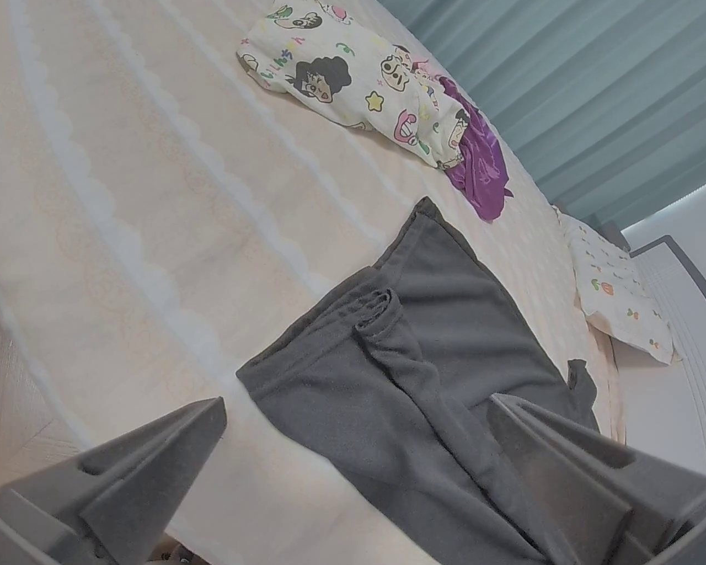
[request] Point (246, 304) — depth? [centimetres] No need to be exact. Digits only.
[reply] 15
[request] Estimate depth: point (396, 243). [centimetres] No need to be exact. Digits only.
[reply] 25
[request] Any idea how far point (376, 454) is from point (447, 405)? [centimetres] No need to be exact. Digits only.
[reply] 7
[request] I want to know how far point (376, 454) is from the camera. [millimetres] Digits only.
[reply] 149
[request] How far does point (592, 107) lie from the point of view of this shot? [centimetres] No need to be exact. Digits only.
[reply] 101
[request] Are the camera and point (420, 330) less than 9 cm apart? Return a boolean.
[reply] False
